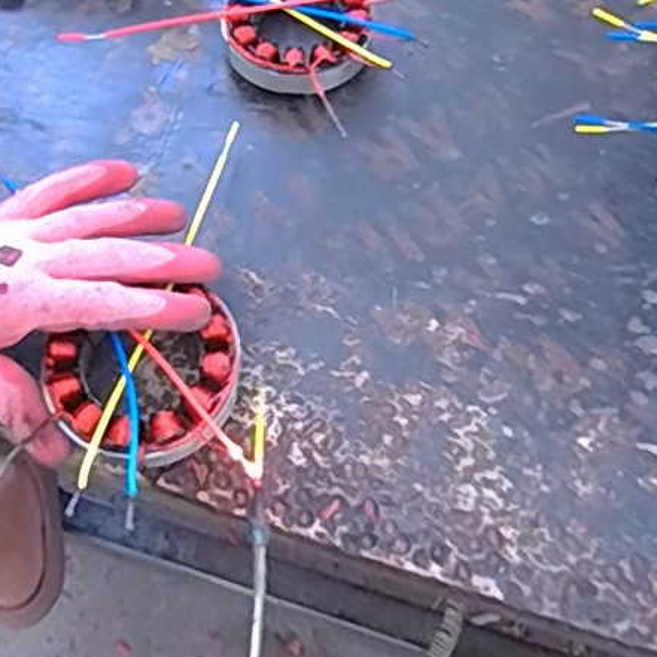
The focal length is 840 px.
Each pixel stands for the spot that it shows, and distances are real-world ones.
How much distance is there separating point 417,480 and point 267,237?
13.9 cm

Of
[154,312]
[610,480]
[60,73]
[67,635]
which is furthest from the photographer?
[67,635]

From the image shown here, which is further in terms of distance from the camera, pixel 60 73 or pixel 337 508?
pixel 60 73

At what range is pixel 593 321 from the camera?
0.430 meters

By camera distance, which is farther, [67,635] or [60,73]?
[67,635]

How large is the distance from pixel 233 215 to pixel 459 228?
0.119 metres

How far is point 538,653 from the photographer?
756 millimetres

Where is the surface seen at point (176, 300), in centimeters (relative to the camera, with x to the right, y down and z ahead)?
(-6.7, -1.3, 36.7)

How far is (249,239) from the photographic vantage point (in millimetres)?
437

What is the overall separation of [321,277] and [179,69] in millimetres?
160

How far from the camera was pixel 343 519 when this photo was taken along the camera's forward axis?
1.266 ft

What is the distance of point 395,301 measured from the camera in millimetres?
428

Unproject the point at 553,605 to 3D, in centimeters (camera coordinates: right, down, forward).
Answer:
(8.8, 10.7, 37.8)

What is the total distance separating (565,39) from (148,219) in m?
0.284

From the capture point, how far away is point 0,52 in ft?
1.553

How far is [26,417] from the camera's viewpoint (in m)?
0.369

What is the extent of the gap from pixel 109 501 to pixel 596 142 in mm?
529

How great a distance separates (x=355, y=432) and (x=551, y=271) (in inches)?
5.17

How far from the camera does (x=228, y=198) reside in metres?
0.451

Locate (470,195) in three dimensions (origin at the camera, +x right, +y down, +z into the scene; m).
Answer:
(0.075, -0.072, 0.454)

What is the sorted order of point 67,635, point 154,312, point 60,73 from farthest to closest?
point 67,635 > point 60,73 > point 154,312

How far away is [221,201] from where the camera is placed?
1.480 feet

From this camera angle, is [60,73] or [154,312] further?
[60,73]
